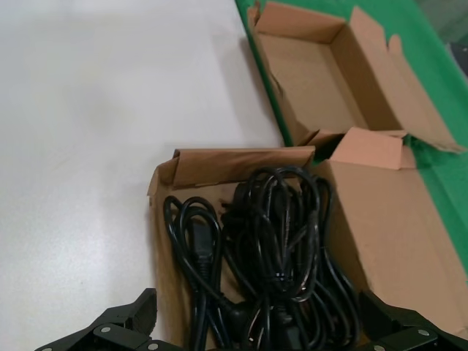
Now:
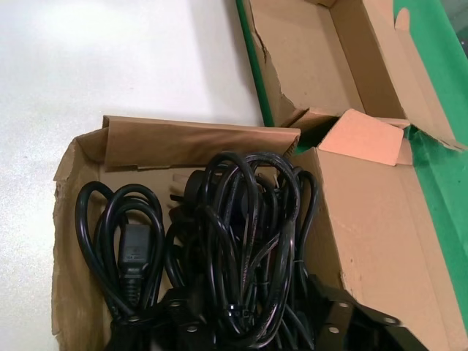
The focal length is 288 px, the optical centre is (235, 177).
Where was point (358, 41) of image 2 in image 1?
[356, 69]
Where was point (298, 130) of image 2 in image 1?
[313, 147]
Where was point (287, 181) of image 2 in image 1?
[308, 187]
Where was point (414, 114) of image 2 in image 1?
[411, 124]
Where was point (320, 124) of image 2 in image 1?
[330, 141]
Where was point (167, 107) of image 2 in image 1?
[210, 139]
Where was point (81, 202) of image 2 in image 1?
[167, 210]
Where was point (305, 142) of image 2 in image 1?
[319, 155]
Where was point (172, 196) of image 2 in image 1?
[223, 204]
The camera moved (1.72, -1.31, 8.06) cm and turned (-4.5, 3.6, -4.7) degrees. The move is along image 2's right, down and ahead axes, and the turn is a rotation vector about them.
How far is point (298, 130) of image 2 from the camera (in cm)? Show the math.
Match in image 1: (313, 147)
Lens distortion: small
With the camera's turn undone = (313, 147) rotated by (4.5, -3.6, 4.7) degrees = (298, 130)
Disparity in x = 298 - 298 = 0 px, too small to triangulate
Estimated depth ~ 27.6 cm
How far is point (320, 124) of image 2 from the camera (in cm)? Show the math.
Match in image 1: (330, 141)
Lens distortion: small
With the camera's turn undone = (330, 141) rotated by (4.5, -3.6, 4.7) degrees = (315, 126)
Disparity in x = 315 - 320 = -5 px, too small to triangulate
Estimated depth ~ 30.5 cm
